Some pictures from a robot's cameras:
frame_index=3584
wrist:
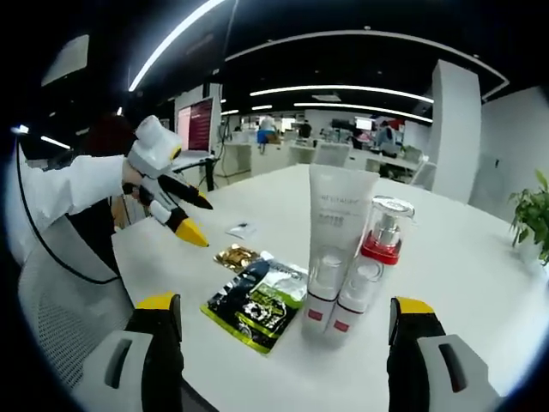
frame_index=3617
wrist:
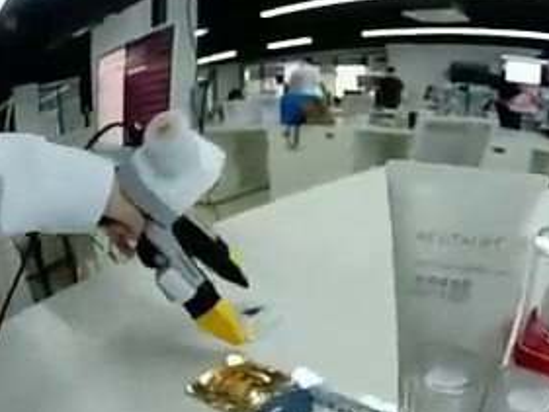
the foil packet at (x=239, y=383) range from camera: 12 inches
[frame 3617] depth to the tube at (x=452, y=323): 6 inches
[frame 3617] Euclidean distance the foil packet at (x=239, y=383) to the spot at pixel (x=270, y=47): 228 inches
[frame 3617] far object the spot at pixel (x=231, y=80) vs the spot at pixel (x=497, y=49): The spot at pixel (x=231, y=80)
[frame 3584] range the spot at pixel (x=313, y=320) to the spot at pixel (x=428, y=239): 16 inches
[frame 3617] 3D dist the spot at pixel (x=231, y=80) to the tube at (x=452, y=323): 231 inches
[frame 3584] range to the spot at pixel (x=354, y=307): 5 inches
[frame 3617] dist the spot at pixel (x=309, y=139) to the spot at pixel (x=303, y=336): 104 inches
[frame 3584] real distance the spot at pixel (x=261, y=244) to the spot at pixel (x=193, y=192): 7 inches
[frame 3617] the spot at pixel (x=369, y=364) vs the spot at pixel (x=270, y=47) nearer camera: The spot at pixel (x=369, y=364)
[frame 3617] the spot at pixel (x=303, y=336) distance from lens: 15 inches
